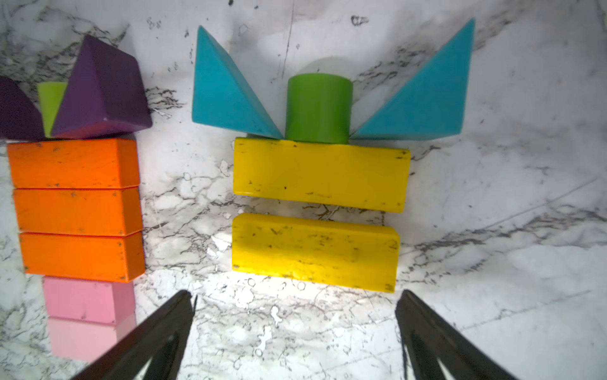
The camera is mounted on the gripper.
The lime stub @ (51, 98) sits 12.7 centimetres from the camera.
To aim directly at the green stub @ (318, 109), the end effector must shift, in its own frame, up.
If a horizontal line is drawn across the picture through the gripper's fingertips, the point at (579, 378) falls below it.
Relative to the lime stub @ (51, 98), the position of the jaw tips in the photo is lower.
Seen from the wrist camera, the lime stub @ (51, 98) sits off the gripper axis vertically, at 7.4 centimetres up.
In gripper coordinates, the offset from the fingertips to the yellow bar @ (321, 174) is 1.2 centimetres to the right, 4.4 centimetres up and 3.7 centimetres forward.
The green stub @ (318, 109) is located 8.6 centimetres from the end effector's fingertips.
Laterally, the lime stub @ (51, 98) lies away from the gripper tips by 14.8 centimetres to the left.
